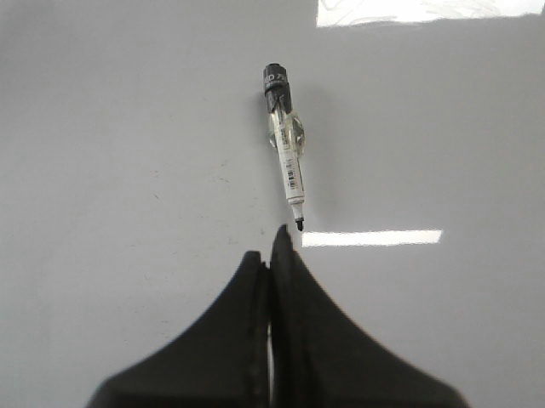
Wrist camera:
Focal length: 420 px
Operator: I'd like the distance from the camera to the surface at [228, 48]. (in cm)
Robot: 36.7cm
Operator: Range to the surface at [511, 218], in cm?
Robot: 33.8cm
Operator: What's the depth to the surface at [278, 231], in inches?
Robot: 13.3in
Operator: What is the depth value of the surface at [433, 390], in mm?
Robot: 59mm
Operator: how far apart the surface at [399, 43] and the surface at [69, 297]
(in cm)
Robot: 34.6cm
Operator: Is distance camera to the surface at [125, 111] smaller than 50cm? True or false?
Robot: True
